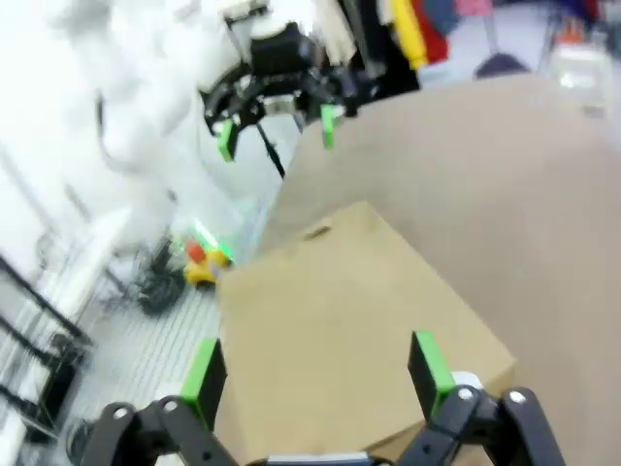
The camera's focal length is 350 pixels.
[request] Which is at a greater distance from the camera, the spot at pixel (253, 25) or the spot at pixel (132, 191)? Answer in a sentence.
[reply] It would be the spot at pixel (132, 191).
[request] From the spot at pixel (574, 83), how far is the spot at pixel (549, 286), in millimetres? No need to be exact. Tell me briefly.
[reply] 2397 mm
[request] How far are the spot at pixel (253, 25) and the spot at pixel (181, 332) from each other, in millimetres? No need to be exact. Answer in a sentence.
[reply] My estimate is 600 mm.
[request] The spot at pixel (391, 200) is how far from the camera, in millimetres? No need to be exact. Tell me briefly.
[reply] Maybe 502 mm.
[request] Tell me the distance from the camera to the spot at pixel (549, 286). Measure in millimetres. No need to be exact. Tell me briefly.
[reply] Looks like 295 mm.
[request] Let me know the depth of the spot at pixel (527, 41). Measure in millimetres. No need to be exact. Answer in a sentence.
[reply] It's roughly 2727 mm from the lens.
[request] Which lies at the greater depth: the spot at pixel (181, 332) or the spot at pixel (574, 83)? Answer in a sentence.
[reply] It would be the spot at pixel (574, 83).
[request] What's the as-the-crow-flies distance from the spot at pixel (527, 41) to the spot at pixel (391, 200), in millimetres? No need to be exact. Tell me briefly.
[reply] Somewhere around 3659 mm.
